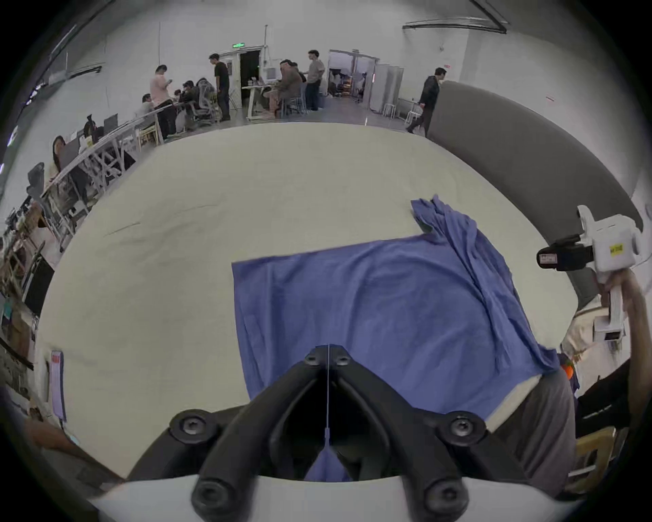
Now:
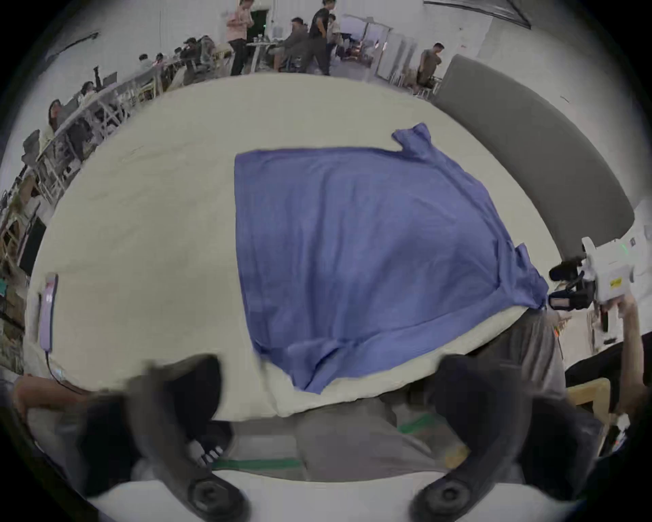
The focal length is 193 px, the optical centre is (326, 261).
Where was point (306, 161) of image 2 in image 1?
[292, 260]
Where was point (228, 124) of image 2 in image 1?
[211, 200]
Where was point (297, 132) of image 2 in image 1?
[283, 210]
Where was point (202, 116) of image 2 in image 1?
[187, 184]
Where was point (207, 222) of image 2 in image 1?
[191, 348]
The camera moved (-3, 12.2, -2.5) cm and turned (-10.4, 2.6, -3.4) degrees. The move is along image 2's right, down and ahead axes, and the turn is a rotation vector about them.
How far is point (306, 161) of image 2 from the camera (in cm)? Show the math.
Same point in image 1: (292, 260)
Lens distortion: too large to triangulate
Depth: about 32.4 cm
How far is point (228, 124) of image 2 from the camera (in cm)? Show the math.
Same point in image 1: (211, 200)
Lens distortion: too large to triangulate
Depth: about 37.6 cm
